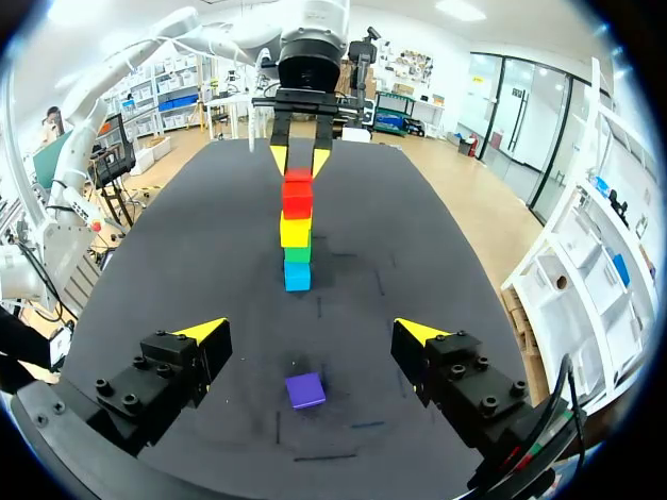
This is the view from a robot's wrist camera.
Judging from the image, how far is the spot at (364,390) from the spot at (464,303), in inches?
7.8
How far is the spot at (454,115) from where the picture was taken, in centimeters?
393.4
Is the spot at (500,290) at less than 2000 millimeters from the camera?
yes
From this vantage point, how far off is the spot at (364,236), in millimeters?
369
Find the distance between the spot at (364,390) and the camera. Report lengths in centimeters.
20.0
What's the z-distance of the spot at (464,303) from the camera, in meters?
0.290
